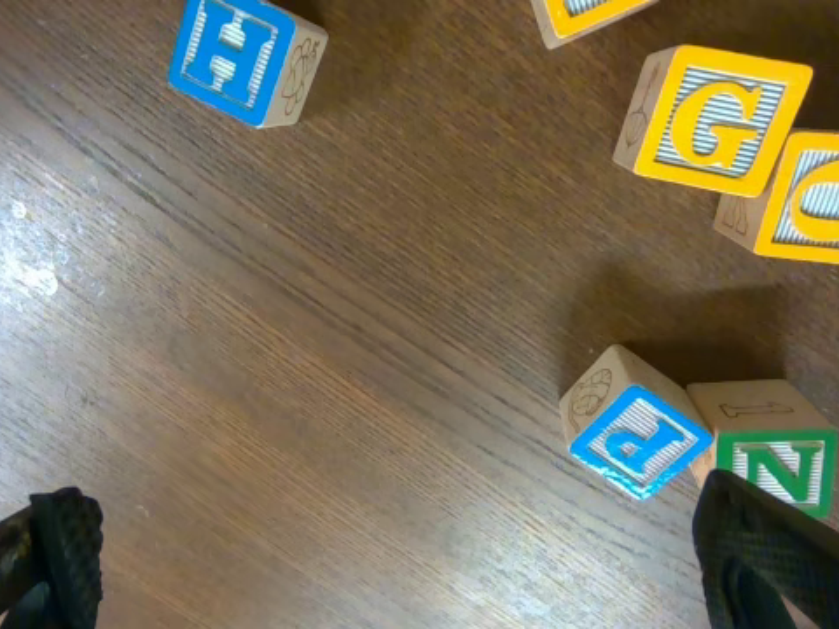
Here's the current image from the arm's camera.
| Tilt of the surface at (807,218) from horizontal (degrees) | 1 |
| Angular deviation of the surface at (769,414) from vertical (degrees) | 6 |
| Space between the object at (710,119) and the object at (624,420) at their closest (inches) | 2.2 |
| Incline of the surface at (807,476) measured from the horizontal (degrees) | 6 |
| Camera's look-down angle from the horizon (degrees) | 69 |
